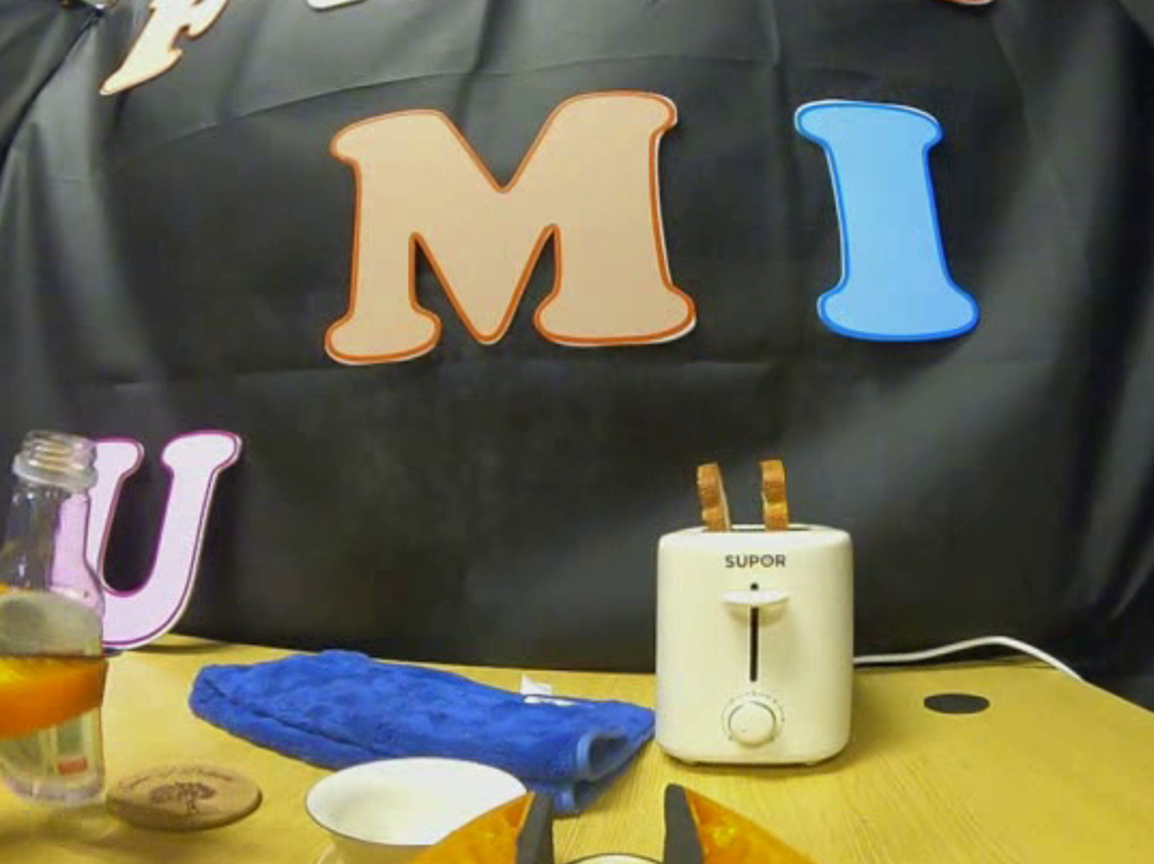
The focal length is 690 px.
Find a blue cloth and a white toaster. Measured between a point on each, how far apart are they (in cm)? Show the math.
Blue cloth: pixel (332, 706), depth ~ 43.7 cm
White toaster: pixel (753, 594), depth ~ 40.5 cm
Difference in the image plane ~ 30.0 cm
Depth difference = 43.7 - 40.5 = 3.2 cm
Straight-line distance = sqrt(difference in the image plane**2 + depth difference**2) = sqrt(30.0**2 + 3.2**2) = 30.2 cm
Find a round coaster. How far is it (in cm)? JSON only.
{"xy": [179, 798], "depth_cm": 30.8}
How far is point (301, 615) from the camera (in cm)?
74.4
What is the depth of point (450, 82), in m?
0.653
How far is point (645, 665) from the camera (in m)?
0.699
